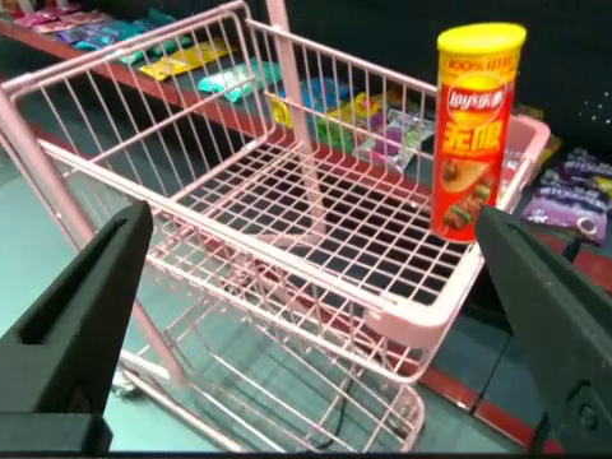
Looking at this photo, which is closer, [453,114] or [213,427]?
[453,114]

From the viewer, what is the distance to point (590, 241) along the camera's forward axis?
61.0cm

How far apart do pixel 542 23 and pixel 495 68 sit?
20.06 inches

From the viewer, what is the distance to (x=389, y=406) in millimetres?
863

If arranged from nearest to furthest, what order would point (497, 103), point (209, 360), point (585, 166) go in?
point (497, 103) < point (585, 166) < point (209, 360)

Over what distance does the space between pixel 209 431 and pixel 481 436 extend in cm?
55.8

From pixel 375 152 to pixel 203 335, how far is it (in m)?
0.595

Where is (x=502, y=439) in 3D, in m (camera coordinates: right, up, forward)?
(0.400, -0.426, 0.848)

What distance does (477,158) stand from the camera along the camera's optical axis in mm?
411

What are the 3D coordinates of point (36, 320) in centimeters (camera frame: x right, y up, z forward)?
(-5.5, -1.9, 8.2)

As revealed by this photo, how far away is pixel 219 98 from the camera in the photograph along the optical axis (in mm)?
915

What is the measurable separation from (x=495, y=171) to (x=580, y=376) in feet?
1.214

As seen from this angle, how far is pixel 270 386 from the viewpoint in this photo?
920 mm

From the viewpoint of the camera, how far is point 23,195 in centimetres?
153.9

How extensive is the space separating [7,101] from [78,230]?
5.57 inches

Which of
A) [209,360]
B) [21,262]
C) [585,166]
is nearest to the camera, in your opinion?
[585,166]

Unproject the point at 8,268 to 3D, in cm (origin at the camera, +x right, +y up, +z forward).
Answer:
(-97.9, -12.8, 131.2)

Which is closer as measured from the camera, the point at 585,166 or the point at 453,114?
the point at 453,114

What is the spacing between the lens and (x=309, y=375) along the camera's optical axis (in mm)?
946

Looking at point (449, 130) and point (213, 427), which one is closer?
point (449, 130)

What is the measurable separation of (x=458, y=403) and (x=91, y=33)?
1.414 meters

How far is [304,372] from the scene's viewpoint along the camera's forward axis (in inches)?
37.32

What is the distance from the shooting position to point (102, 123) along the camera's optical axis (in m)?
1.667
